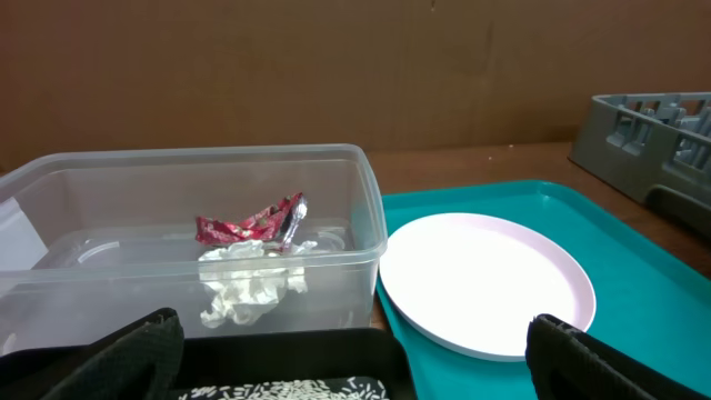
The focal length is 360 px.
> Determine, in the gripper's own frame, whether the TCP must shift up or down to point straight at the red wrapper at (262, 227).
Down.
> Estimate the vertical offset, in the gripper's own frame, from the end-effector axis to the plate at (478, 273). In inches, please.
Down: 5.6 inches.
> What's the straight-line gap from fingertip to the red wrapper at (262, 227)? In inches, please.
10.0 inches.
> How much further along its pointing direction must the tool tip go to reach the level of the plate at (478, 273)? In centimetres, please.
20.9 centimetres.
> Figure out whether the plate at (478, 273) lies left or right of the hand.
Right.
